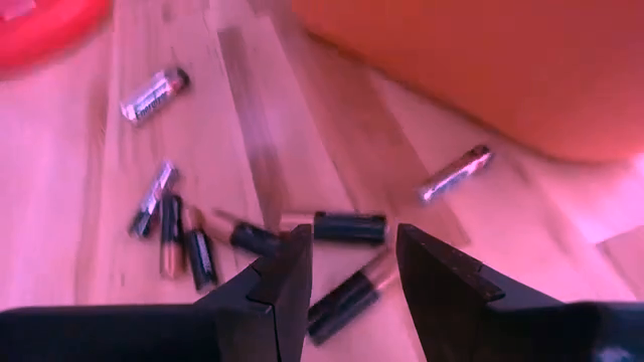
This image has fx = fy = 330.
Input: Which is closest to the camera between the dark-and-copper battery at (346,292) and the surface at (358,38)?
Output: the dark-and-copper battery at (346,292)
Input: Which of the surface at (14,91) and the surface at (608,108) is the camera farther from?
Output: the surface at (14,91)
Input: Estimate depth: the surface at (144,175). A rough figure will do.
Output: about 19cm
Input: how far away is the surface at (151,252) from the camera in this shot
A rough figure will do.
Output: about 16cm
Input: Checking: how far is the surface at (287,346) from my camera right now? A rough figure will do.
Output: about 7cm
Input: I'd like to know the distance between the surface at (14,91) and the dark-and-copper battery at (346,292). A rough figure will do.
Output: about 31cm
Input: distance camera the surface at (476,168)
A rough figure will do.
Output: about 16cm
